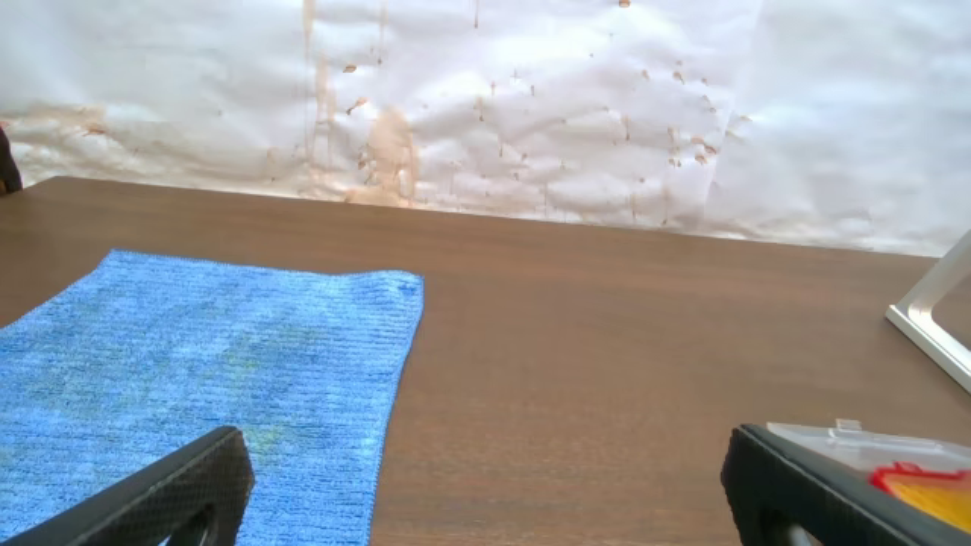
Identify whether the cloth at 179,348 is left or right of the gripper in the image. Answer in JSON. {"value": "left"}
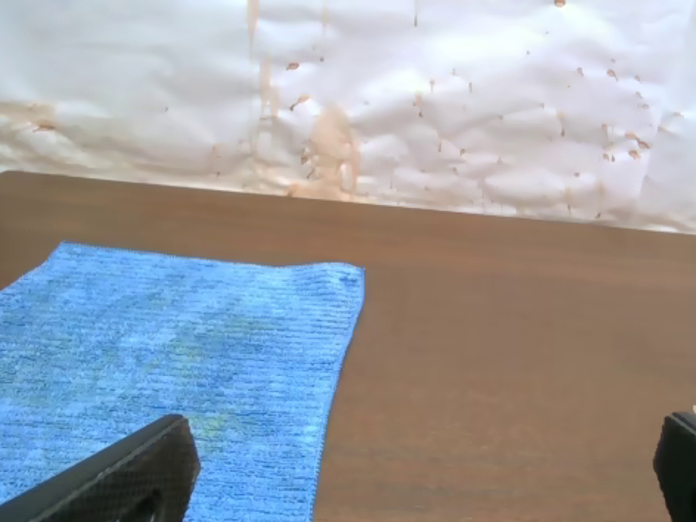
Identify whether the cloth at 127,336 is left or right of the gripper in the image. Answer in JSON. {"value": "left"}
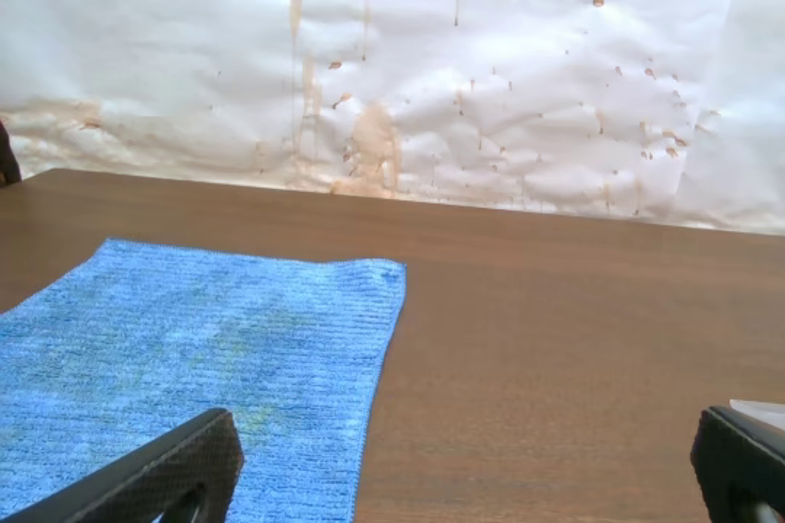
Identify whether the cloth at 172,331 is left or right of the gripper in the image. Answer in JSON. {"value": "left"}
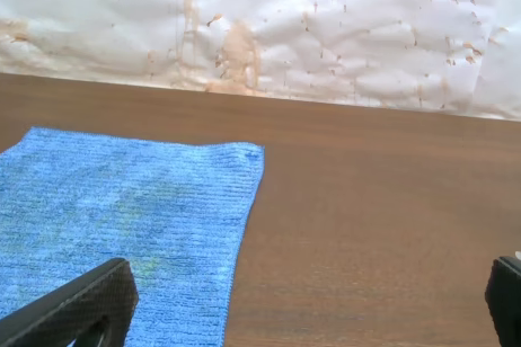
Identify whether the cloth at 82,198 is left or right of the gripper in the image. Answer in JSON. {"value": "left"}
